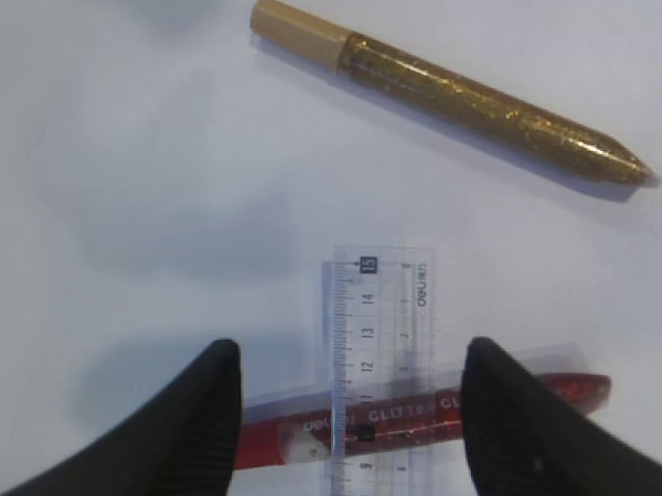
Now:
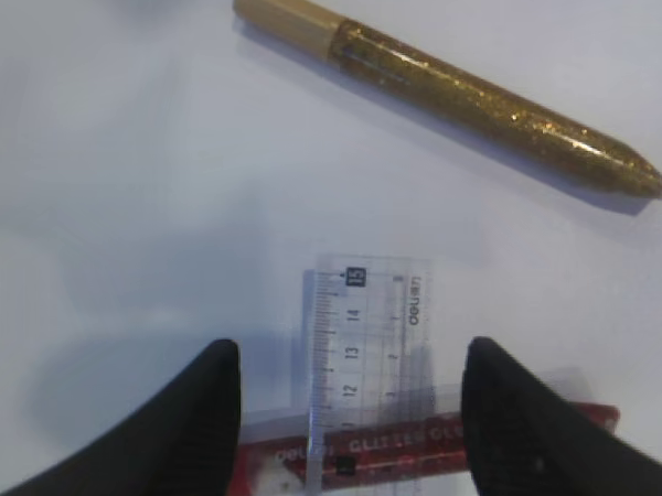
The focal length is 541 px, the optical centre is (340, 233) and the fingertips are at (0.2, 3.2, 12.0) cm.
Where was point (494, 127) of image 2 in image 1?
[490, 125]
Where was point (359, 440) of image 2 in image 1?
[377, 410]
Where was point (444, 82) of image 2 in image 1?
[443, 86]
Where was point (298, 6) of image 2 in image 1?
[309, 23]
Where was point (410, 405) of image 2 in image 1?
[422, 378]
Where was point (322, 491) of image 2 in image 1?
[346, 456]
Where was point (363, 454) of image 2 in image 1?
[381, 423]
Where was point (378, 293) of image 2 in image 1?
[389, 279]
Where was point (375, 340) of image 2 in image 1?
[388, 321]
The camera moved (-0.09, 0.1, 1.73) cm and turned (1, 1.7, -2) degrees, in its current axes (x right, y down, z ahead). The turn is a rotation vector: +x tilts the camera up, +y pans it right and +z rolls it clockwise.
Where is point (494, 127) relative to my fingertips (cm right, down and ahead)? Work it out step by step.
Match in image 1: (490, 125)
Lens distortion: small
With the camera's turn undone = (490, 125) rotated by (-1, -1.7, 2) degrees = (476, 141)
Shift in x = 476 - 494 = -18 px
Pixels from centre = 476 - 340 = 136 px
Depth = (focal length * move right - pixels from centre * move ahead) / shift = (541 * (-0.09) - 136 * 1.73) / (-18) = (-48.69 - 235.28) / (-18) = -283.97 / (-18) = 15.8 cm
Right of the camera = (x - centre x) * depth / focal length = (494 - 340) * 15.8 / 541 = 4.5 cm
Down from the camera = (y - centre y) * depth / focal length = (127 - 233) * 15.8 / 541 = -3.1 cm
From the fingertips = (right, down, depth) - fingertips = (4.5, -3.1, 15.8) - (0.2, 3.2, 12.0) = (4.3, -6.3, 3.8) cm
Between the fingers? no
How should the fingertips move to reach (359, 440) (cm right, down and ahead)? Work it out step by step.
Match in image 1: (377, 410)
Lens distortion: small
With the camera's turn undone = (377, 410) rotated by (-1, -1.7, 2) degrees = (355, 421)
Shift in y = 421 - 440 = -19 px
Pixels from centre = 421 - 233 = 188 px
Depth = (focal length * move down - pixels from centre * move ahead) / shift = (541 * 0.1 - 188 * 1.73) / (-19) = (54.1 - 325.24) / (-19) = -271.14 / (-19) = 14.3 cm
Right of the camera = (x - centre x) * depth / focal length = (359 - 340) * 14.3 / 541 = 0.5 cm
Down from the camera = (y - centre y) * depth / focal length = (440 - 233) * 14.3 / 541 = 5.5 cm
From the fingertips = (right, down, depth) - fingertips = (0.5, 5.5, 14.3) - (0.2, 3.2, 12.0) = (0.3, 2.3, 2.3) cm
Between the fingers? no
